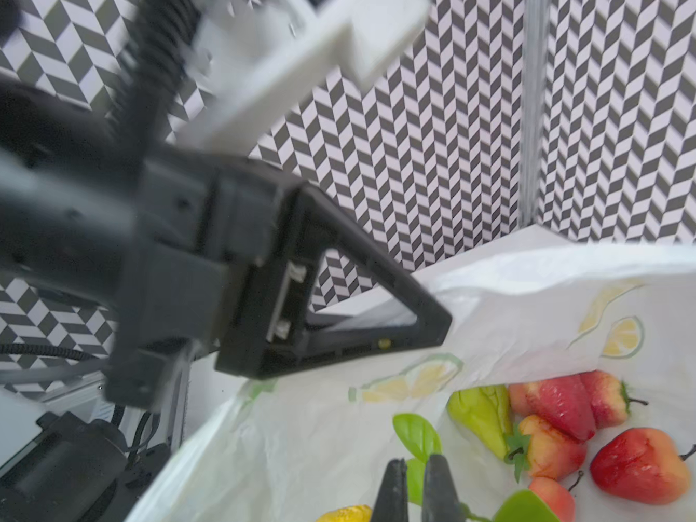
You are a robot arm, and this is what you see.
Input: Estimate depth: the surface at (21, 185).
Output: 9.2 centimeters
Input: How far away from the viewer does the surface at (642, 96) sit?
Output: 45.9 centimeters
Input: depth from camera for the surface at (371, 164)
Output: 64.3 centimeters
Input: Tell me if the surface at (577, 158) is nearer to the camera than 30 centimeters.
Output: no
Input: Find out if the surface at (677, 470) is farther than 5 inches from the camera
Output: yes
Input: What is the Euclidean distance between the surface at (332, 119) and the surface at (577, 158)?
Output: 43.3 centimeters
